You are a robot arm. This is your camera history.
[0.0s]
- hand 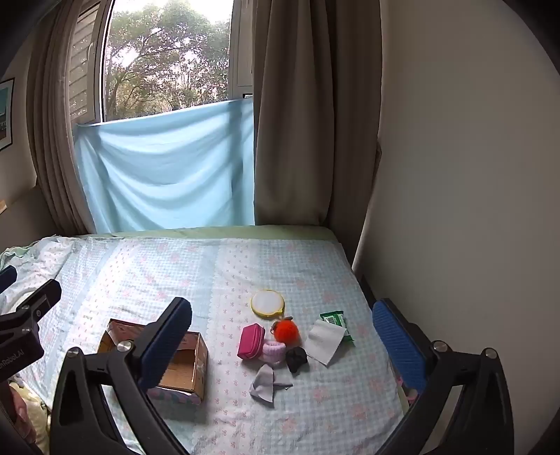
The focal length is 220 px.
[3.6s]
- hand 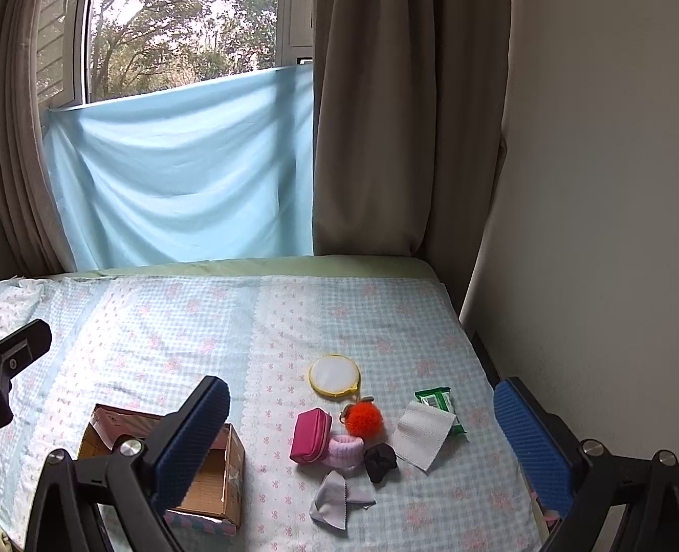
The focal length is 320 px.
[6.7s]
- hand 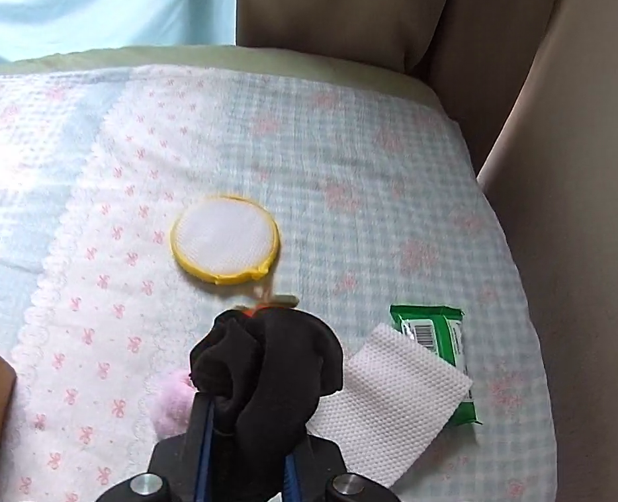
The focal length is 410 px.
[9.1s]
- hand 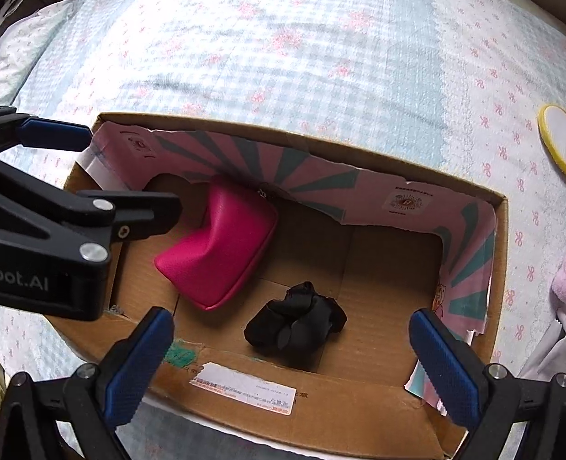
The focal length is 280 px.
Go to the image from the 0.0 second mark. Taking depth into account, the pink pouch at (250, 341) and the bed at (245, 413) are 201 mm apart.
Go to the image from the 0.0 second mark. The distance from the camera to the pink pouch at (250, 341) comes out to 520 mm.
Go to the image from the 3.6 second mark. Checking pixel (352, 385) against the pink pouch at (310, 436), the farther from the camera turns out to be pixel (352, 385).
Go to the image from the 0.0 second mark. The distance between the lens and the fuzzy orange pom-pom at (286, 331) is 546 mm.
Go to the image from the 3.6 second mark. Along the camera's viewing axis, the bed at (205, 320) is 789 mm out.
